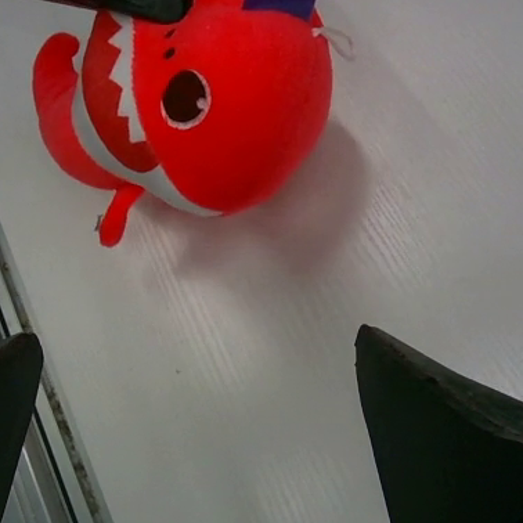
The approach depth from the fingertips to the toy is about 11.1 centimeters.
